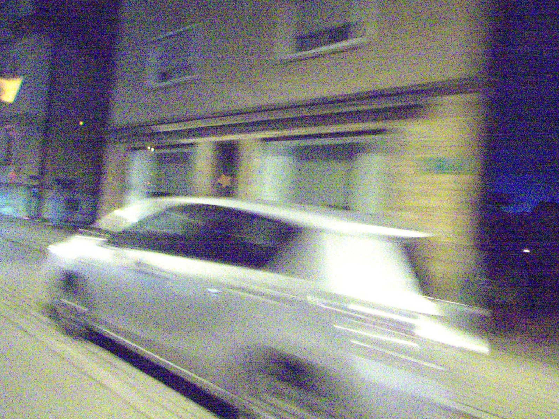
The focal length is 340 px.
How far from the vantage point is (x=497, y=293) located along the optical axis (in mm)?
10230

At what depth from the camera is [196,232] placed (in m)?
2.75

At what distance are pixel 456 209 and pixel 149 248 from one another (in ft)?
14.3

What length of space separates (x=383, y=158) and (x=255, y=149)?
103 inches

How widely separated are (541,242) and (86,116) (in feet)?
211

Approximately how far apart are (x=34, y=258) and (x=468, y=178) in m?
8.46

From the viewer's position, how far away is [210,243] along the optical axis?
9.18 ft

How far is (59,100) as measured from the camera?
14.4 metres

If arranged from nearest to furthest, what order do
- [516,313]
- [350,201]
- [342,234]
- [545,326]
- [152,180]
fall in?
[342,234], [350,201], [545,326], [516,313], [152,180]

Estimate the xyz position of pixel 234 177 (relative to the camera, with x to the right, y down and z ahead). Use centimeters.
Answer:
(-113, -77, 868)

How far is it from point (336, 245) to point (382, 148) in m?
4.60

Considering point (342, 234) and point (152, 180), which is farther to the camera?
point (152, 180)

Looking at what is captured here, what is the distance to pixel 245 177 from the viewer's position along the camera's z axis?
7393mm

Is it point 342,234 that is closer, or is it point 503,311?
point 342,234

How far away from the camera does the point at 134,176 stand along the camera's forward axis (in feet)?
32.5

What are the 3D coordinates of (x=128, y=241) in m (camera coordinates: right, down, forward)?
(-1.45, 0.30, 3.26)

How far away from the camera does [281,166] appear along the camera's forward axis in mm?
7435

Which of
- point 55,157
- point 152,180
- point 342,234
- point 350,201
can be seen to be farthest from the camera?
point 55,157

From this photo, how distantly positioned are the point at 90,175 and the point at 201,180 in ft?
33.6

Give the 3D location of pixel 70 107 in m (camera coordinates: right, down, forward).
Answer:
(-9.03, -4.26, 14.82)

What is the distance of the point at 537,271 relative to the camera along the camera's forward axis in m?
26.5

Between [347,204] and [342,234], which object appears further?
[347,204]

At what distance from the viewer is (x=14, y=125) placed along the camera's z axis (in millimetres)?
14133
